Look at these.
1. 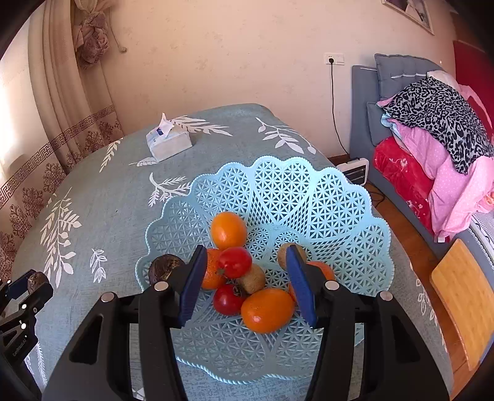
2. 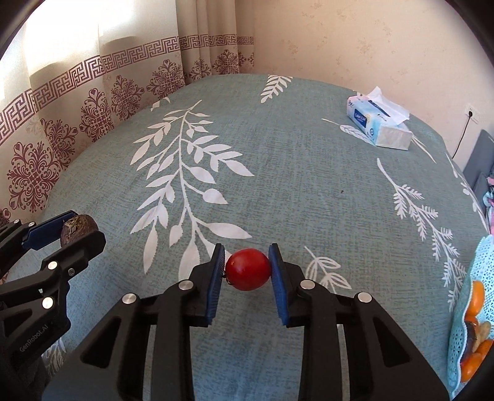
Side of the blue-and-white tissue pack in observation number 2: right.
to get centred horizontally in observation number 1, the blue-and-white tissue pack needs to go right.
